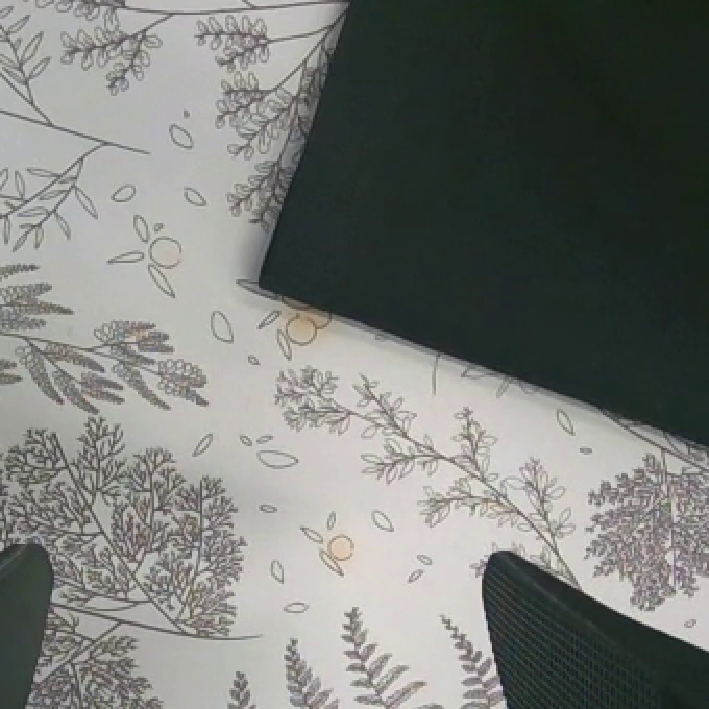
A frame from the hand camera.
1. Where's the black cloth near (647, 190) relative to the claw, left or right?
Right
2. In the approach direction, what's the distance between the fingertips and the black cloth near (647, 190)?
About 12.9 centimeters
